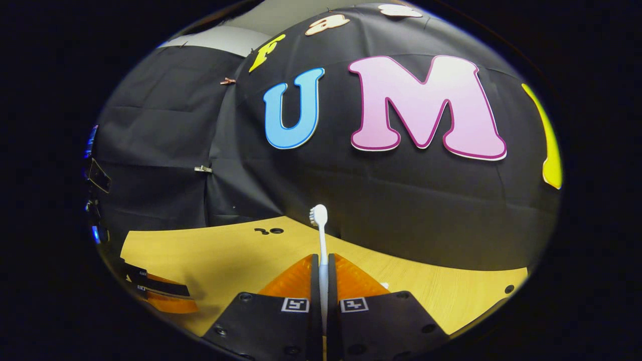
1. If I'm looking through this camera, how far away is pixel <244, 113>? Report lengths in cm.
73.3 cm
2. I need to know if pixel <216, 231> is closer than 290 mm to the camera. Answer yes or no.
no
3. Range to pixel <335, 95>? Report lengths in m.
0.383 m
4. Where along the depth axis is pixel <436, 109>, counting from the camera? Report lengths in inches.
9.0 in
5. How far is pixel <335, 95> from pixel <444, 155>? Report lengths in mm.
328 mm
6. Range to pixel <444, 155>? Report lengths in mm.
241 mm
